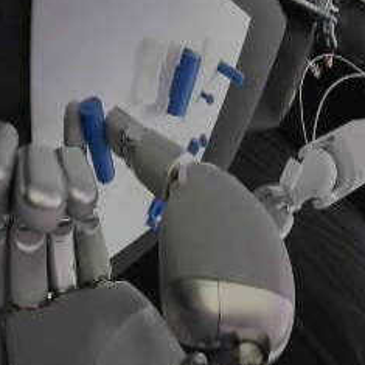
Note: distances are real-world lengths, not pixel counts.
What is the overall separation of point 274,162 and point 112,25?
235.4 cm

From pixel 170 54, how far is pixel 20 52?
6.50 inches

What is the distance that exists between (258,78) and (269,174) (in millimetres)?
1560

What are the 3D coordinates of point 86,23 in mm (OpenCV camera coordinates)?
(-67, -97, 127)

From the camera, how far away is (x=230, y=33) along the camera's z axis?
32.5cm

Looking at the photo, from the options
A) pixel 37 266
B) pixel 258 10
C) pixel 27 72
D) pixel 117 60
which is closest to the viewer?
pixel 37 266

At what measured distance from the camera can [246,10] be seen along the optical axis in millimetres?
337

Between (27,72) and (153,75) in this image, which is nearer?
(27,72)

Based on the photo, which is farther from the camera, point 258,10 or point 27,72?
point 258,10

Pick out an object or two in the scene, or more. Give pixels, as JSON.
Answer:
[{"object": "peg", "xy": [96, 138]}]

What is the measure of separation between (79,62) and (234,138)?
2.077ft

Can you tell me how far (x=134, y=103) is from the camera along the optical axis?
21.7cm

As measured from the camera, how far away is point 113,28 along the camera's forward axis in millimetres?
150

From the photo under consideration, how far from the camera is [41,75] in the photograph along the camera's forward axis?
0.382 feet

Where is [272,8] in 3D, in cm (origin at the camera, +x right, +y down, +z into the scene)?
(25.4, -33.4, 45.1)

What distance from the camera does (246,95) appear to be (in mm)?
586

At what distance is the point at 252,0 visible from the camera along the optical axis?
13.40 inches

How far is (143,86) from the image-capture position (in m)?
0.210
